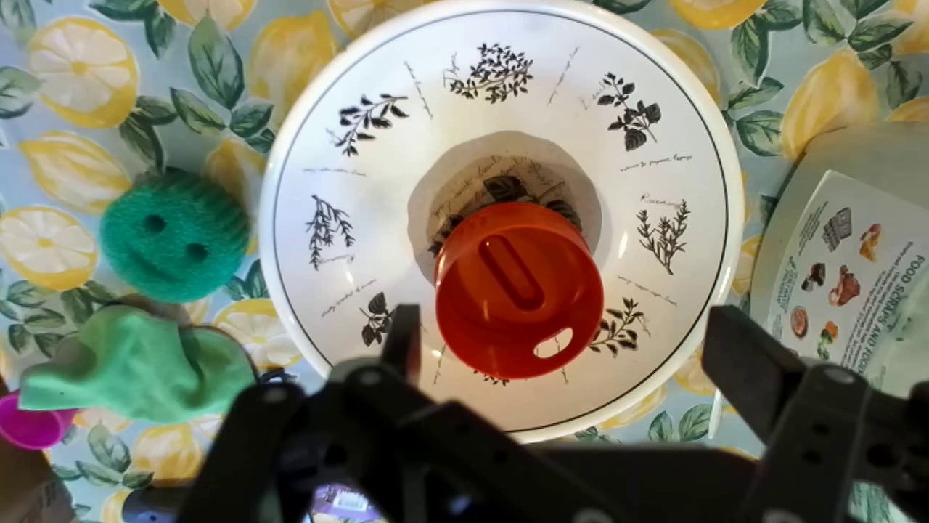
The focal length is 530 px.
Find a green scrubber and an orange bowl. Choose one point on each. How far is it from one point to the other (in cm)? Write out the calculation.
Green scrubber: pixel (174, 235), depth ≈ 39.3 cm
Orange bowl: pixel (500, 333), depth ≈ 43.1 cm
Difference in the image plane ≈ 25.4 cm
Depth difference = 43.1 - 39.3 = 3.8 cm
Total distance = √(difference in the image plane² + depth difference²) = √(25.4² + 3.8²) = 25.7 cm
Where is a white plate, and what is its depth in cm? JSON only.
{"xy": [728, 195], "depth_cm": 35.4}
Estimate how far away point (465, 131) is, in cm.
39.0
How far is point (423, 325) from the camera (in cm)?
45.0
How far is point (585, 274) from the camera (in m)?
0.40
